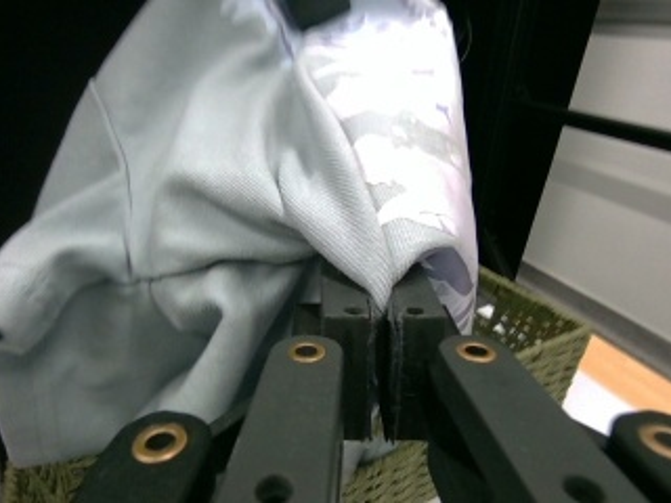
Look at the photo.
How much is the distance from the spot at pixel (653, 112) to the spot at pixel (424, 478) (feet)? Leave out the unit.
4.6
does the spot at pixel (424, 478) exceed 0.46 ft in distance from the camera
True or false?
true
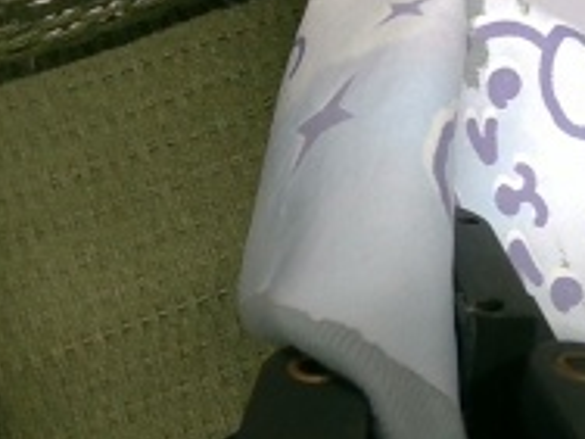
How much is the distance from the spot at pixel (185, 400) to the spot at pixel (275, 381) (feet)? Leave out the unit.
1.2
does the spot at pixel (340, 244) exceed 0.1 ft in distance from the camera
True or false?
true
